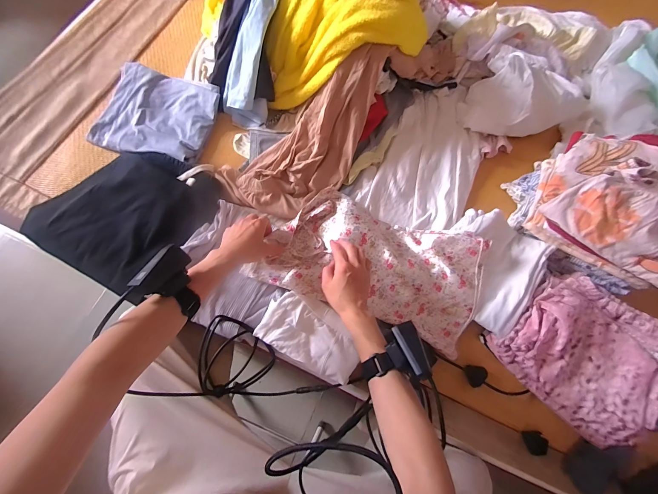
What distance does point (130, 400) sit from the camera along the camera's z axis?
1.466ft

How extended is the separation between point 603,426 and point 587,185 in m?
0.402

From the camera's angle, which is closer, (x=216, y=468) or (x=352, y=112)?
(x=216, y=468)

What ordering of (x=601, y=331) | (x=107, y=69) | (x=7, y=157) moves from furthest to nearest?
(x=107, y=69) > (x=7, y=157) > (x=601, y=331)

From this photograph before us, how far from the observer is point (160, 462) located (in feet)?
1.370

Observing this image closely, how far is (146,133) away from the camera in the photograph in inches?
24.04

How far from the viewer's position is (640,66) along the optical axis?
0.717 metres

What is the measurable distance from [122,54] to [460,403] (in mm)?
1050

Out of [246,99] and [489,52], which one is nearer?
[246,99]

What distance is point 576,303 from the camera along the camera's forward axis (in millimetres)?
510

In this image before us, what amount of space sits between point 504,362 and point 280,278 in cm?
43.6

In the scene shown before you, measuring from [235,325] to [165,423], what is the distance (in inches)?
6.65

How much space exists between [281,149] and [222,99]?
0.178 metres

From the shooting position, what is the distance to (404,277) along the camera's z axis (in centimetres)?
54.6

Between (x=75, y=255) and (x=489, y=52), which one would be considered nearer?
(x=75, y=255)

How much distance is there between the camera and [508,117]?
2.142ft

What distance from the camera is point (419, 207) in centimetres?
63.7

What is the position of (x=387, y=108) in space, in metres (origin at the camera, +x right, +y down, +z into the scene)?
(0.128, -0.305, 0.638)

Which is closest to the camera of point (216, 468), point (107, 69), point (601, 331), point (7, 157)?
point (216, 468)

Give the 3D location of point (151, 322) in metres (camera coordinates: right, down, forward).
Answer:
(-0.204, 0.086, 0.332)

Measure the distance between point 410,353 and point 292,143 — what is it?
46.3cm

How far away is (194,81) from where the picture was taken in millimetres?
657

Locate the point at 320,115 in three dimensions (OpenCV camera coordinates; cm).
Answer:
(-1.7, -26.9, 58.9)
